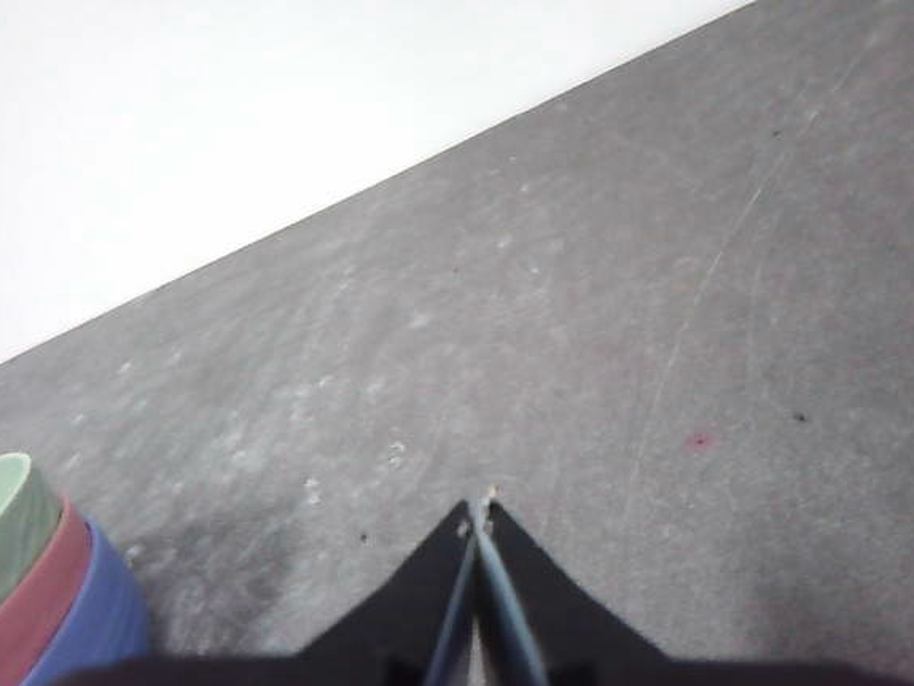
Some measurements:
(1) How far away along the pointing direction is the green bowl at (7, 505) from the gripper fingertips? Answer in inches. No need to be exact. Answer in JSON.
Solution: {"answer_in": 4}
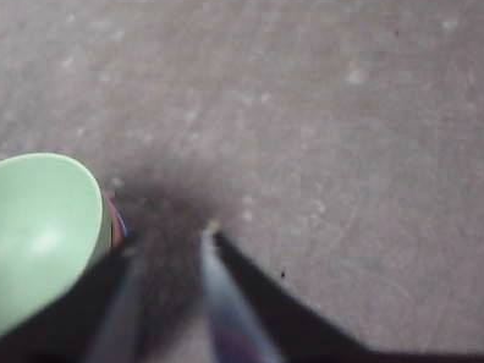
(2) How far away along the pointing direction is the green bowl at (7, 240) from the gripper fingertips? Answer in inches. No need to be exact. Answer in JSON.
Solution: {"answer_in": 9}
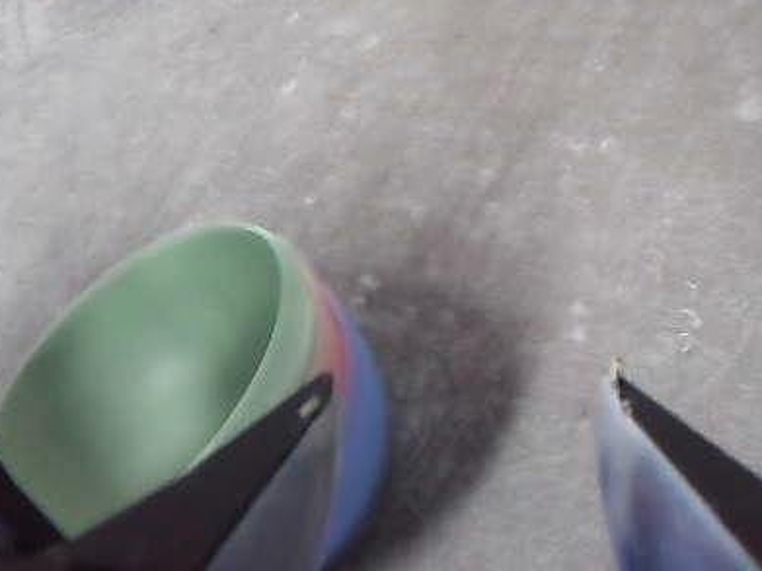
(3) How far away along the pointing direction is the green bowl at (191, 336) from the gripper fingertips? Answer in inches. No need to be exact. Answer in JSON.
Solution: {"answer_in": 9}
